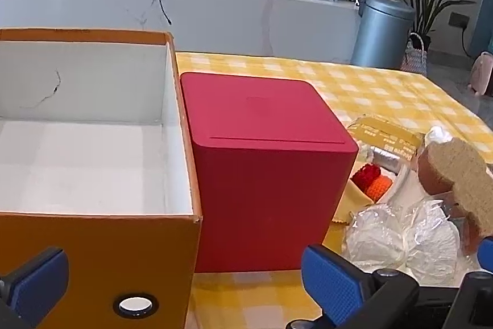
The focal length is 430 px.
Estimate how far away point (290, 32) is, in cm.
177.4
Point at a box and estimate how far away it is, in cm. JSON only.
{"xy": [275, 157], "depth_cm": 26.3}
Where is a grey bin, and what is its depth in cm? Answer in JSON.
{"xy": [386, 21], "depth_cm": 158.3}
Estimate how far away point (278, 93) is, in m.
0.337
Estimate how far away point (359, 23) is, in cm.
177.7
